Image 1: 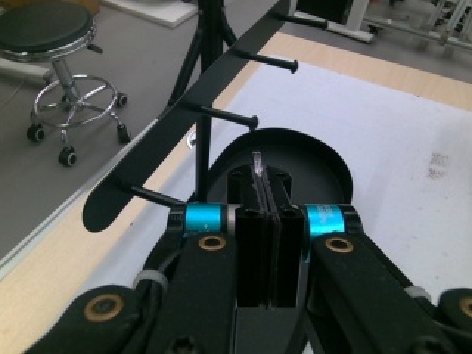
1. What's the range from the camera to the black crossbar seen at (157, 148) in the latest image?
Estimated at 6.7 inches.
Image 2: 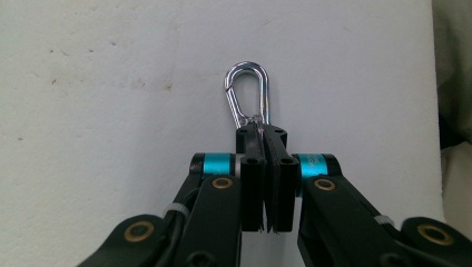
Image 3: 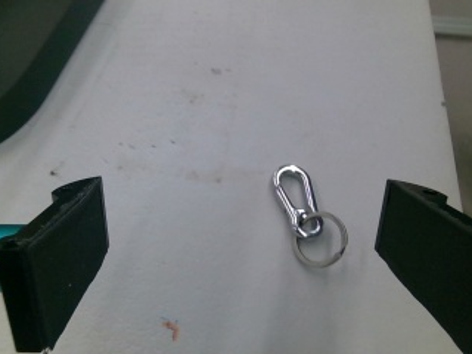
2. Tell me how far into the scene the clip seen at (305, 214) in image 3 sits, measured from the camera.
7.5 inches from the camera.
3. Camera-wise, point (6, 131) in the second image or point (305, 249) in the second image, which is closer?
Pretty sure it's point (305, 249) in the second image.
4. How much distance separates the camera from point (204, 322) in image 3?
Roughly 6.6 inches from the viewpoint.
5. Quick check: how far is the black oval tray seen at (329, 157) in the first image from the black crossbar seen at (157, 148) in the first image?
Somewhere around 10.8 inches.
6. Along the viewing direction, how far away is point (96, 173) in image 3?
It's roughly 8.5 inches from the lens.
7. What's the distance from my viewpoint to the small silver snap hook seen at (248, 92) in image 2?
About 5.2 inches from the camera.
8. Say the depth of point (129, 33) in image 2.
It's roughly 5.6 inches from the lens.
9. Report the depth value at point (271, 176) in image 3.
It's 8.2 inches away.
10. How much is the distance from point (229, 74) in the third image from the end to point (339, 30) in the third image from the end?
Roughly 77.9 inches in a straight line.
